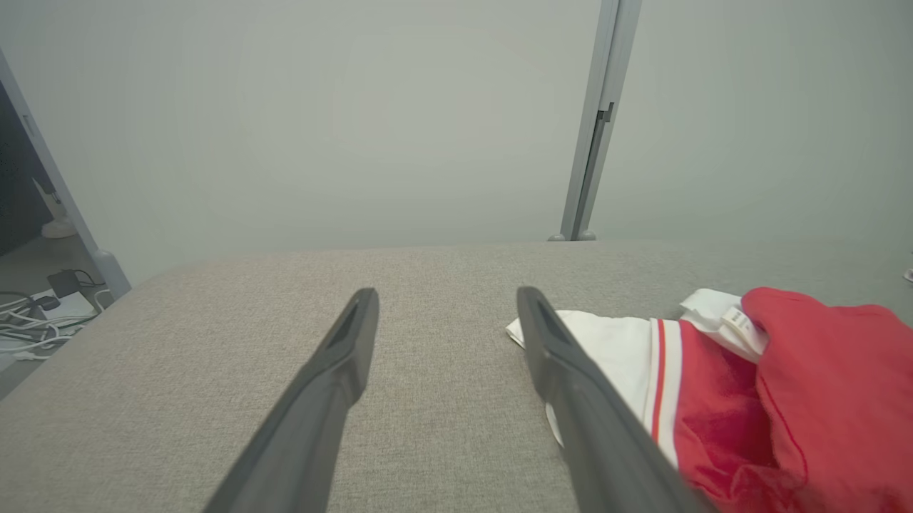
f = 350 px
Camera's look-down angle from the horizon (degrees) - 28°
